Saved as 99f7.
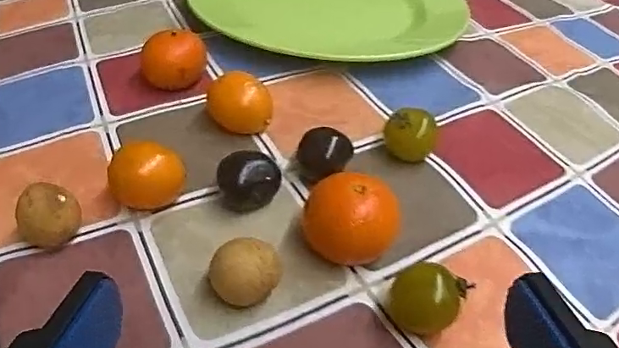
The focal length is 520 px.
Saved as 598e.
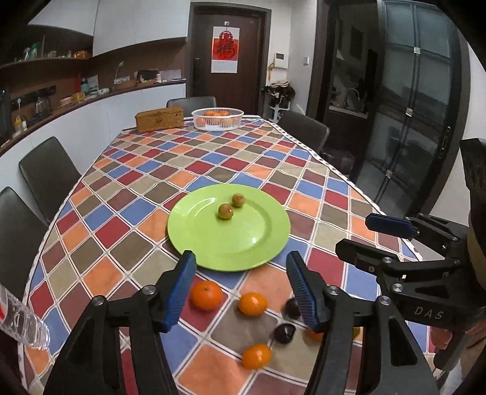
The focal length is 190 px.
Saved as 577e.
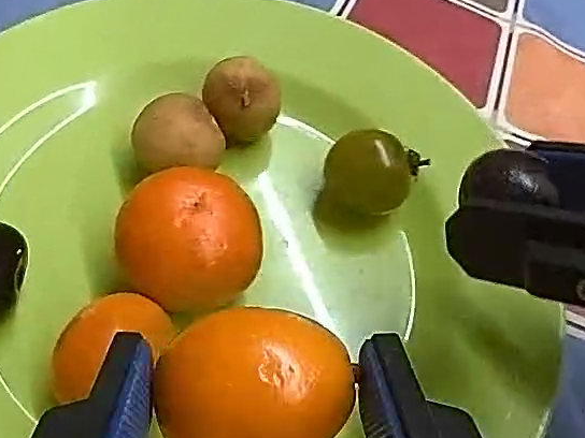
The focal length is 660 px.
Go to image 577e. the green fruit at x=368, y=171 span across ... 2.8 cm
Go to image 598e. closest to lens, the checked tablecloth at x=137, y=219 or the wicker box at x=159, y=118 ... the checked tablecloth
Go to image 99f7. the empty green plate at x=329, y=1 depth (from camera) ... 42.0 cm
